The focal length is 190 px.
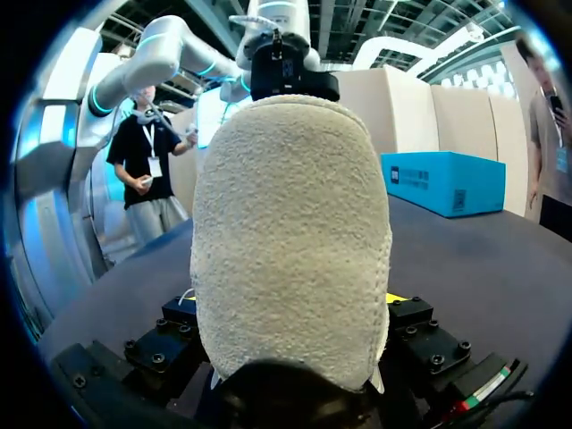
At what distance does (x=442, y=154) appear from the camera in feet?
0.960

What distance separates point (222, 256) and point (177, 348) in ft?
0.144

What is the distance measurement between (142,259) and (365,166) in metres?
0.351

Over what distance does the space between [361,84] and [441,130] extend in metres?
1.062

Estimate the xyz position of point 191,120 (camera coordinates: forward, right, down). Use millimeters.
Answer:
(1820, -1322, -1240)

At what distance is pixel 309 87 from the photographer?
6.87 inches

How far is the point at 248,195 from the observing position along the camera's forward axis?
5.4 centimetres

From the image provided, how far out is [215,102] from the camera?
1518mm

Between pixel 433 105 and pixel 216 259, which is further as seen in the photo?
pixel 433 105

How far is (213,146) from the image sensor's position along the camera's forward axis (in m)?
0.059

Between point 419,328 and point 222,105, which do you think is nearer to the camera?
point 419,328

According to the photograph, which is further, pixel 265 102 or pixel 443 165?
pixel 443 165

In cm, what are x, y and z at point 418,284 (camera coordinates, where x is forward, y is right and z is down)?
(14.9, 11.7, 6.3)

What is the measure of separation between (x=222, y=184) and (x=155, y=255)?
307 millimetres

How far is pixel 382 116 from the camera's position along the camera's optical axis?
4.593ft

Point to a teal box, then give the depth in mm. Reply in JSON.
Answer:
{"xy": [442, 179], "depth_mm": 310}

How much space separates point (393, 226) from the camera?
0.306 meters

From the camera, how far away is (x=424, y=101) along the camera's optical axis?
137.5 cm
